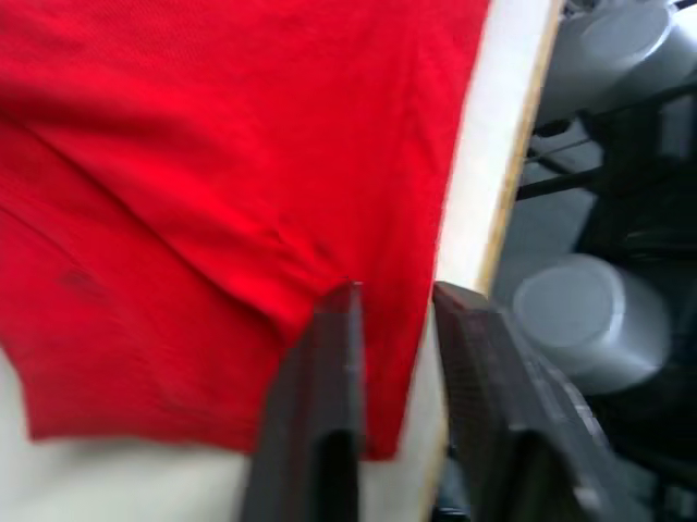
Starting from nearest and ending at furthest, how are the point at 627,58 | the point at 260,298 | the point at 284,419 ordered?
the point at 284,419 → the point at 260,298 → the point at 627,58

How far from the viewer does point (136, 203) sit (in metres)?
0.100

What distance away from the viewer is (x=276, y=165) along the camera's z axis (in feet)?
0.369

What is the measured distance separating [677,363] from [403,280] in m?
0.249

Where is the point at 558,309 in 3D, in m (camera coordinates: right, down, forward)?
(0.139, 0.033, 0.282)

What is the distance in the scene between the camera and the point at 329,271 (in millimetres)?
104

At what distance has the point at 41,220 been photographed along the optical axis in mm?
97

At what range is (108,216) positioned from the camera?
10.1 cm

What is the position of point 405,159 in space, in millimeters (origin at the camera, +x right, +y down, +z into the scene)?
(15, -26, 110)

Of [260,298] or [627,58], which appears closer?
[260,298]

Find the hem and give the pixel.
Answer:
[142,427]

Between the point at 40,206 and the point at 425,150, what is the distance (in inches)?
3.69

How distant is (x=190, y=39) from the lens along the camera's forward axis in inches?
4.66

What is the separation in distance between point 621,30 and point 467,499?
382mm

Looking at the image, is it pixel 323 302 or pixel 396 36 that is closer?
pixel 323 302

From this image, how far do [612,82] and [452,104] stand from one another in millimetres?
291

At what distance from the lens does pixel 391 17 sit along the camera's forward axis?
0.420 feet

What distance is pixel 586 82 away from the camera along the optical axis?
34.1 centimetres
